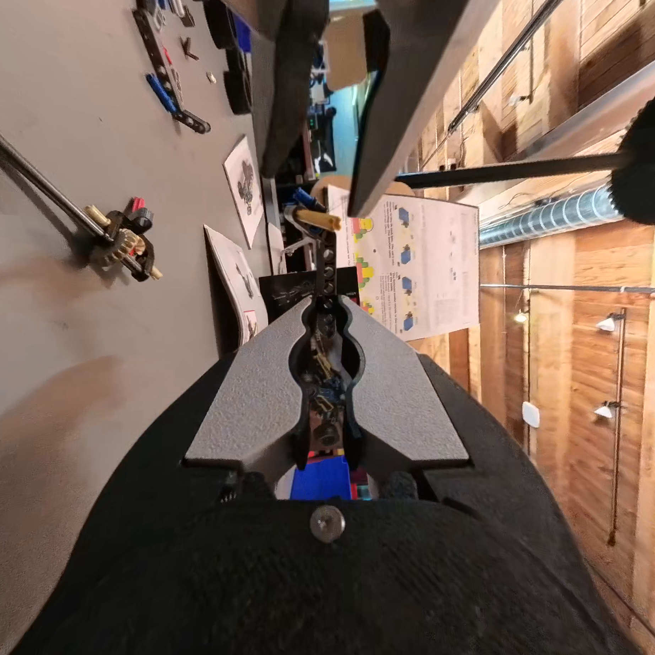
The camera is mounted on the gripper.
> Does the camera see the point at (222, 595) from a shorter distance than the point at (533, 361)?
yes
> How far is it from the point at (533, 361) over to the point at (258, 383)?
approx 407cm
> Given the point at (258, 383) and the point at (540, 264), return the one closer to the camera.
The point at (258, 383) sits closer.
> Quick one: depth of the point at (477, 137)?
447cm or so.
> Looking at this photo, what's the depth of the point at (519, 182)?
Its depth is about 296cm.
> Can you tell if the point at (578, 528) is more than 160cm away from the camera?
yes
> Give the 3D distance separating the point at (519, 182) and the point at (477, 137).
My estimate is 216cm.
